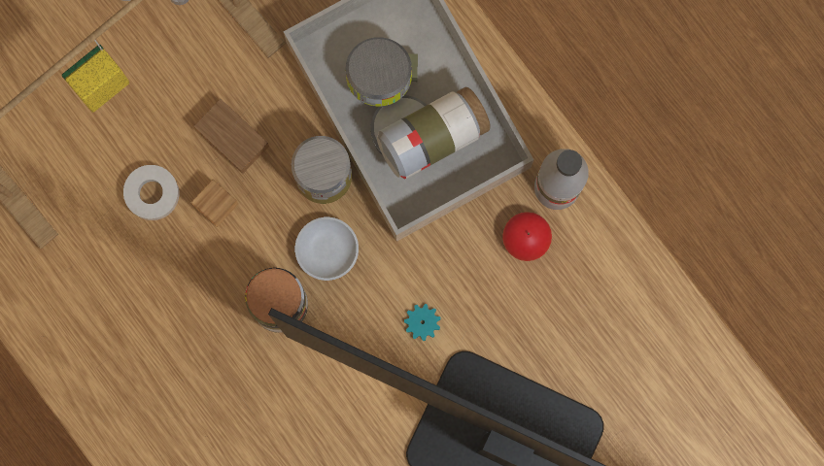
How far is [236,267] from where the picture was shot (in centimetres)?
294.1

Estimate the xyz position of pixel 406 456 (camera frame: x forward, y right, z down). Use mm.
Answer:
(2906, -7, 288)

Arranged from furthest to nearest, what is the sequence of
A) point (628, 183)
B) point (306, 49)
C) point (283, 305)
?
point (628, 183) > point (306, 49) > point (283, 305)

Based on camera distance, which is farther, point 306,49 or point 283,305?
point 306,49

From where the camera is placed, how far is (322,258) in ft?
9.642

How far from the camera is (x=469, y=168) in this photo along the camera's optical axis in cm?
295.3

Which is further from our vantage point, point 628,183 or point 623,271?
point 628,183

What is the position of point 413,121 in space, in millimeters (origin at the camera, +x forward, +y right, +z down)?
(2858, 2, -140)

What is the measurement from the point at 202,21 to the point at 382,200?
1.100 ft

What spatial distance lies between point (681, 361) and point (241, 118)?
0.651 metres

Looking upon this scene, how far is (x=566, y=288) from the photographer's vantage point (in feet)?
9.643

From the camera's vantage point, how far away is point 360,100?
2911 millimetres

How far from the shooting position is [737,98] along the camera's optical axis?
378.9 cm

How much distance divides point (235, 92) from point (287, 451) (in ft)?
1.556

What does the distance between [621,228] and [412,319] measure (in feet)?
0.976

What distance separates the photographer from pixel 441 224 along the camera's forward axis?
2948 mm

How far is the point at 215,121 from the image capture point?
9.613ft
